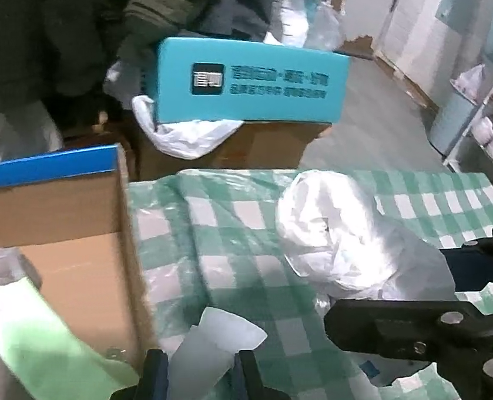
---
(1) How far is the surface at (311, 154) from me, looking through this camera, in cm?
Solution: 112.7 cm from the camera.
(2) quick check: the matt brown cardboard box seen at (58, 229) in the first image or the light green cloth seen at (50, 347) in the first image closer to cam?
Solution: Pretty sure it's the light green cloth.
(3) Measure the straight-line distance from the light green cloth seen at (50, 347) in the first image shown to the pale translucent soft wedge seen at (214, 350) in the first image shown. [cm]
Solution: roughly 14.8 cm
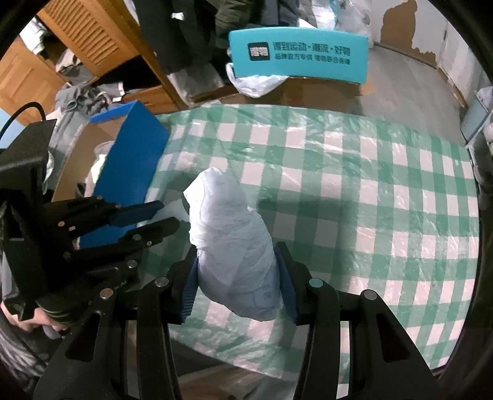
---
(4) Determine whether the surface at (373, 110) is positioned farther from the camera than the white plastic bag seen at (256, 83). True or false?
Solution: true
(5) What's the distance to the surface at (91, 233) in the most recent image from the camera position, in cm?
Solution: 20.7 cm.
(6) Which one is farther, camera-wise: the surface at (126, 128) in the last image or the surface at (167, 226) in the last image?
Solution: The farther one is the surface at (126, 128) in the last image.
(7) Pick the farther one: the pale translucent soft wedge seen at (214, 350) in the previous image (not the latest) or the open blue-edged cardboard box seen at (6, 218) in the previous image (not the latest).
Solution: The open blue-edged cardboard box is more distant.
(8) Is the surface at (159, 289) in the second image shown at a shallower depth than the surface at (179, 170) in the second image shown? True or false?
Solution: true
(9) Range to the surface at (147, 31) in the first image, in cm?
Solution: It's 46.4 cm away.
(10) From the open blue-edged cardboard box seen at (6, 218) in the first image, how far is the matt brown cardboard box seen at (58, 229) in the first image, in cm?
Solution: Roughly 5.4 cm.
